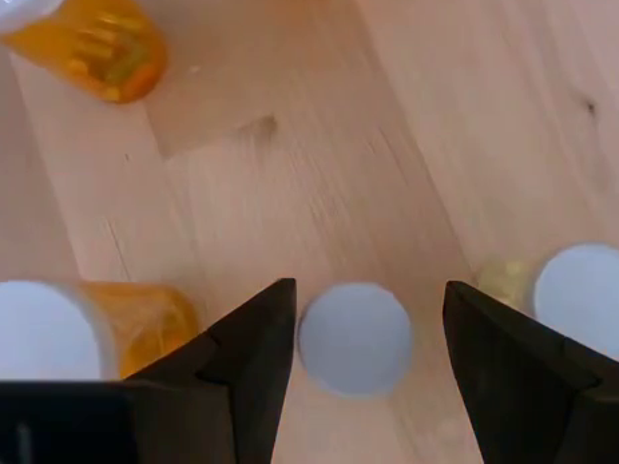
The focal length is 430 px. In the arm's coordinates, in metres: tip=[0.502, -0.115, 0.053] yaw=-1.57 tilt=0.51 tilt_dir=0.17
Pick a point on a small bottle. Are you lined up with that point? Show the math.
Small bottle: pixel (71, 24)
Spot straight below the gripper: (372, 303)
Error right in the picture ≈ -0.092 m
Error up in the picture ≈ 0.086 m
Picture right, in the arm's axes = (cos(yaw), sin(yaw)) = (cos(-1.57), sin(-1.57)) = (0.001, -1.000)
Picture up, in the arm's axes = (-sin(yaw), cos(yaw)) = (1.000, 0.001)
Move = error right × picture right + error up × picture up = -0.092 × (0.001, -1.000) + 0.086 × (1.000, 0.001) = (0.086, 0.092) m
Goal = tip + move = (0.502, -0.115) + (0.086, 0.092) = (0.588, -0.023) m
Distance to move = √(0.086² + 0.092²) = 0.126 m
Lined up (within 0.02 m)? 0.126 ≥ 0.02, so no
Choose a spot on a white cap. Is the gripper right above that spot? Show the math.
White cap: pixel (24, 332)
Spot straight below the gripper: (372, 303)
Error right in the picture ≈ -0.083 m
Error up in the picture ≈ -0.006 m
Picture right, in the arm's axes = (cos(yaw), sin(yaw)) = (cos(-1.57), sin(-1.57)) = (0.001, -1.000)
Picture up, in the arm's axes = (-sin(yaw), cos(yaw)) = (1.000, 0.001)
Move = error right × picture right + error up × picture up = -0.083 × (0.001, -1.000) + (-0.006) × (1.000, 0.001) = (-0.006, 0.083) m
Goal = tip + move = (0.502, -0.115) + (-0.006, 0.083) = (0.496, -0.032) m
Distance to move = √((-0.006)² + 0.083²) = 0.083 m
Lined up (within 0.02 m)? 0.083 ≥ 0.02, so no
